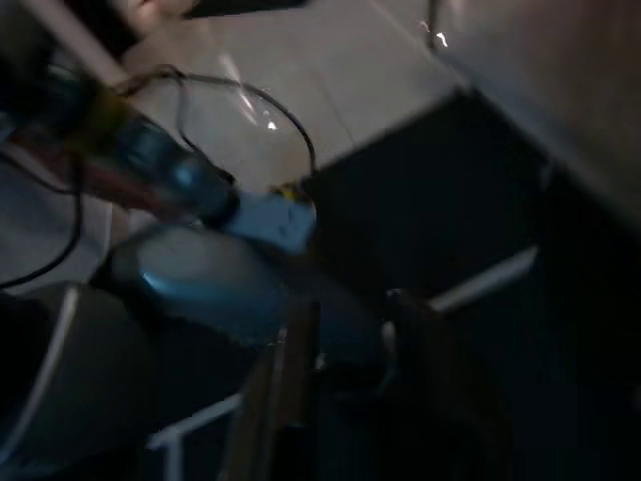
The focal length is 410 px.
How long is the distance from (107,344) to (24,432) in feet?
0.222

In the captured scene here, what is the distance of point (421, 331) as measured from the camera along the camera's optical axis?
8.9cm

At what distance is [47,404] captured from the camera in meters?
0.260

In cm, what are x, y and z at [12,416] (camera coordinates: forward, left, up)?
(25.3, 19.5, -11.4)

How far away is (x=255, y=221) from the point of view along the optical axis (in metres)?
0.408

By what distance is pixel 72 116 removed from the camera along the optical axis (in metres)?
0.313

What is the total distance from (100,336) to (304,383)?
0.894ft

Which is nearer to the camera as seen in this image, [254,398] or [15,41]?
[254,398]

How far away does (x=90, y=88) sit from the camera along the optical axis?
321 mm

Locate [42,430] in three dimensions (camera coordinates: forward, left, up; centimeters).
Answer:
(26.0, 18.1, -12.7)

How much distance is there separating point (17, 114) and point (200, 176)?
0.143 m

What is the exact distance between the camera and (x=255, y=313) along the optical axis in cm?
38.8

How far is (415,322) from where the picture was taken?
92 millimetres

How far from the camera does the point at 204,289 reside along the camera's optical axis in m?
0.354

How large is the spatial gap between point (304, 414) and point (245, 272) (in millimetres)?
315

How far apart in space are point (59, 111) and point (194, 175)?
4.47 inches

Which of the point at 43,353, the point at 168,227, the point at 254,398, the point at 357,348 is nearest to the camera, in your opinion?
the point at 254,398

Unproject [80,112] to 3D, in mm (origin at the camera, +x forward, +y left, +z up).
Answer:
(315, 189, 96)

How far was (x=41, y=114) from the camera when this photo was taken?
30.5 cm

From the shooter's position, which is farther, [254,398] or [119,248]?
[119,248]

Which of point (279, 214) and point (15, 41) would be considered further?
point (279, 214)

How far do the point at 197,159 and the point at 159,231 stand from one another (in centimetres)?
7.7

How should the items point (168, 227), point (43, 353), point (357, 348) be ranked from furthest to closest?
point (357, 348) → point (168, 227) → point (43, 353)
